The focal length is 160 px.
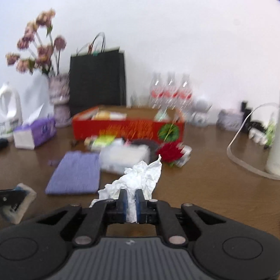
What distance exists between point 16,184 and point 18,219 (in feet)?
0.468

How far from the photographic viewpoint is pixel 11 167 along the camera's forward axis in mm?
314

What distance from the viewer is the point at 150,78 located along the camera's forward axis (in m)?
0.707

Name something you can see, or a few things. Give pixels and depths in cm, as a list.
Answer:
- purple cloth (76, 174): 28.6 cm
- red box (128, 129): 44.2 cm
- white tissue pack (124, 157): 29.4 cm
- crumpled white tissue (139, 174): 14.1 cm
- red flower (170, 151): 34.4 cm

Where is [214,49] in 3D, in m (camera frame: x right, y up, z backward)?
(0.348, 0.425, -0.601)

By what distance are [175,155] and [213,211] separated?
0.152 meters

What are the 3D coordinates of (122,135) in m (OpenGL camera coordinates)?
(-0.048, 0.013, -0.451)

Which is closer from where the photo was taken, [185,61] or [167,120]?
[167,120]

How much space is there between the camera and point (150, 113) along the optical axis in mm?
637

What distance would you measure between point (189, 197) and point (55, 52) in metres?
0.769

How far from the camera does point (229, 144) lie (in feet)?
1.547

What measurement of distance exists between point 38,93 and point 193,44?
0.905m

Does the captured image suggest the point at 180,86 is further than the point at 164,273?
Yes

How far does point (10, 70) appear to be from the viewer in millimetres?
796

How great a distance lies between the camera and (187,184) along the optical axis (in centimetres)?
27.7

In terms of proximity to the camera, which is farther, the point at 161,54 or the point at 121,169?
the point at 161,54

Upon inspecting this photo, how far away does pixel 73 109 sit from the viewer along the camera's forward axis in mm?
696

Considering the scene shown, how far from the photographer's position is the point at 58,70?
0.640 meters
